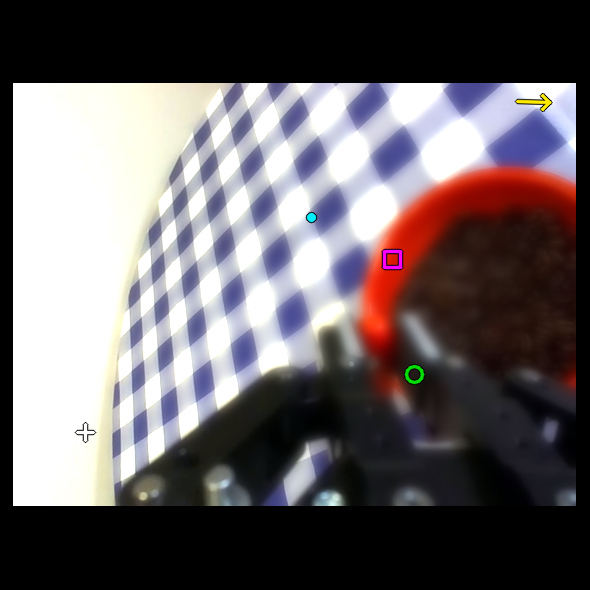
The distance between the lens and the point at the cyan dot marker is 483 millimetres.
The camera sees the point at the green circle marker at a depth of 137 millimetres.
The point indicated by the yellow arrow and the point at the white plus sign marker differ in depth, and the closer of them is the point indicated by the yellow arrow.
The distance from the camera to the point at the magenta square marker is 335 millimetres.
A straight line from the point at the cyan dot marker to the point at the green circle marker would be 364 millimetres long.
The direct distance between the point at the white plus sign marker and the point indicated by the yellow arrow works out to 842 millimetres.
